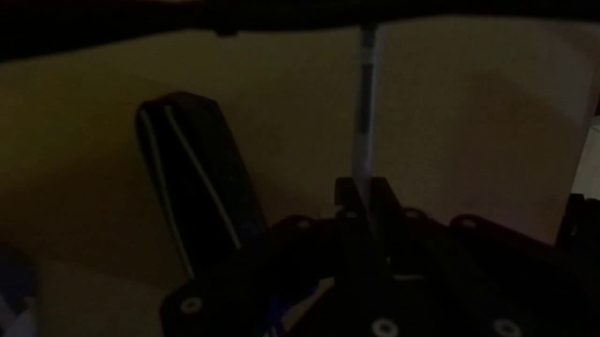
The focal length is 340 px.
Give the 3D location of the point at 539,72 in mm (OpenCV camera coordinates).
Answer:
(281, -115, 407)

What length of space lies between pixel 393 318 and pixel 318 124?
0.277 metres

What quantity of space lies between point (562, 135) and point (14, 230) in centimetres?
56.7

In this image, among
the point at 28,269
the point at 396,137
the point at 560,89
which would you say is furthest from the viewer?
the point at 560,89

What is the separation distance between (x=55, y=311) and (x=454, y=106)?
1.392 feet

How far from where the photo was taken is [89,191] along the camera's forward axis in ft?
0.939

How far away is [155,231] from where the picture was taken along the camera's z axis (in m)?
0.299

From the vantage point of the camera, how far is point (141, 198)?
0.296 m

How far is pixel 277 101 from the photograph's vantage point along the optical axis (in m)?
0.328

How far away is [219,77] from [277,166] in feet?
0.320

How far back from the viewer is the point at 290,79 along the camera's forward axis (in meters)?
0.332

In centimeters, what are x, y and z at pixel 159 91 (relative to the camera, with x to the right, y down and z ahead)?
(-12.5, -6.8, 30.1)

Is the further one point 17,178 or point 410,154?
point 410,154

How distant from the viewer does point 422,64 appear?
36.9 cm

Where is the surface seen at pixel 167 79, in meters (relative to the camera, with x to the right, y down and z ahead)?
(-0.118, -0.079, 0.303)

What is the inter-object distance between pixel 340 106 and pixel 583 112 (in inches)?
12.47

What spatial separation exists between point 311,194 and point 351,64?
0.138 metres

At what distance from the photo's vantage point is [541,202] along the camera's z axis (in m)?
0.406

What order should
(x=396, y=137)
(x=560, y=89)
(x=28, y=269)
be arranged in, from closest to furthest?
(x=28, y=269) < (x=396, y=137) < (x=560, y=89)

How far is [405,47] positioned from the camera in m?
0.364

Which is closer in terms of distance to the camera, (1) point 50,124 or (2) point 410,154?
(1) point 50,124

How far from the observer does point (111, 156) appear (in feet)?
0.955

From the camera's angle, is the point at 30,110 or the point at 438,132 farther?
the point at 438,132
